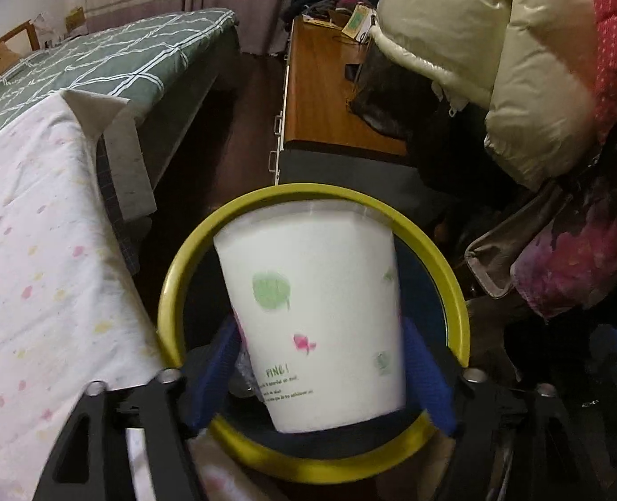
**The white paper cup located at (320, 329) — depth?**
8.9 cm

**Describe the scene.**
A gripper holds a white container with small printed designs over a yellow-rimmed bin. Behind it is a room with a bed, a wooden-topped piece of furniture and a dark floor. Puffy pale clothing hangs on the right.

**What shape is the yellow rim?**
Round, like a ring

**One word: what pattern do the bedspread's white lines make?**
Checked

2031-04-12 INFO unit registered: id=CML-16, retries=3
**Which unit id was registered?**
CML-16

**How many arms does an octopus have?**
An octopus has eight arms.

